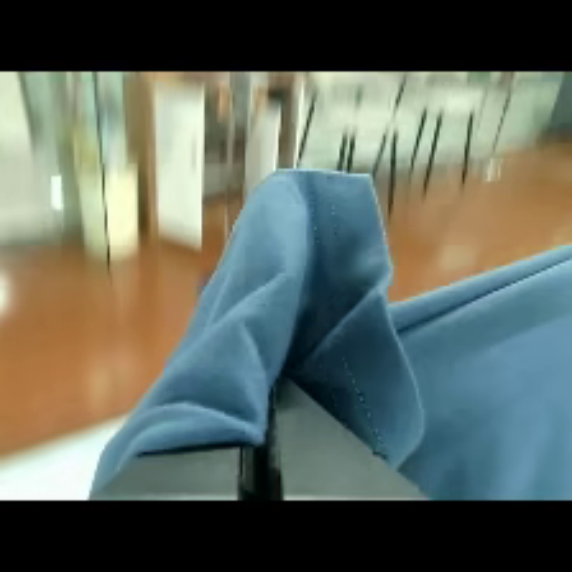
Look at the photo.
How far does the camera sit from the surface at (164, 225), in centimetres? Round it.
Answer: Roughly 149 cm
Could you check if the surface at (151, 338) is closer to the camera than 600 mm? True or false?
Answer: False
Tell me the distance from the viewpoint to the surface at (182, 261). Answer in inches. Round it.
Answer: Roughly 54 in
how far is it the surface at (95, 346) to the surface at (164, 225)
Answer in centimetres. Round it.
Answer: Roughly 47 cm
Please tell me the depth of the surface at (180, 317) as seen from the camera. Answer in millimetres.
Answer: Roughly 1188 mm
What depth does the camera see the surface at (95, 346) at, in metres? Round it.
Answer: Roughly 1.09 m
